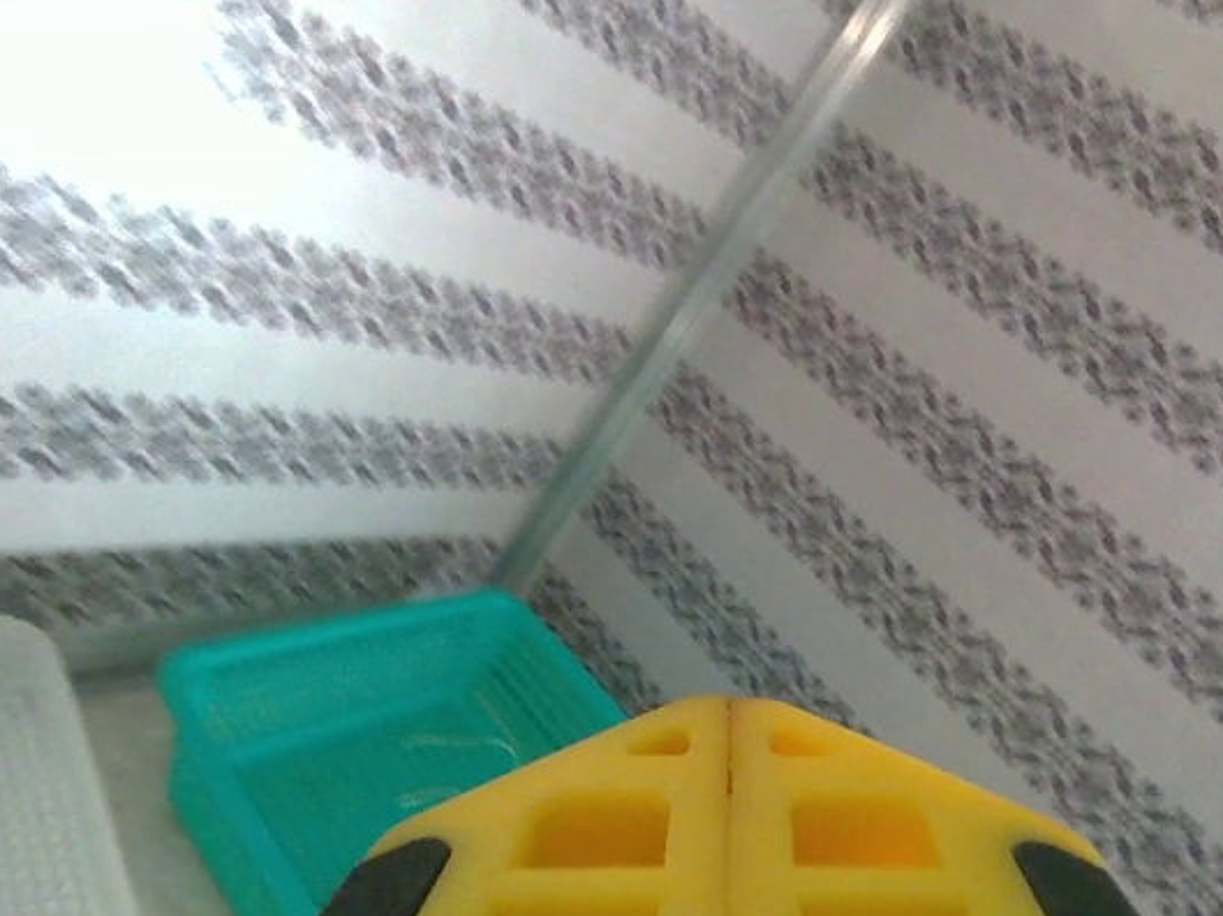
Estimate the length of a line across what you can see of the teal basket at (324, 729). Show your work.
True size: about 32.8 cm
Opposite edges: (190, 833), (519, 601)
Apparent size = sqrt((519 - 190)^2 + (833 - 601)^2) = 403 px
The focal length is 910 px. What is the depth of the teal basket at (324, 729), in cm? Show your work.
Depth = focal length * true size / apparent size = 910 * 32.8 / 403 = 74.1 cm
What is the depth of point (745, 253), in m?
0.862
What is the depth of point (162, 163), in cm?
50.3
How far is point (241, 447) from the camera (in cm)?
66.0
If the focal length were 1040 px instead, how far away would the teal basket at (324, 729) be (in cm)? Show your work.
Depth = focal length * true size / apparent size = 1040 * 32.8 / 403 = 84.6 cm
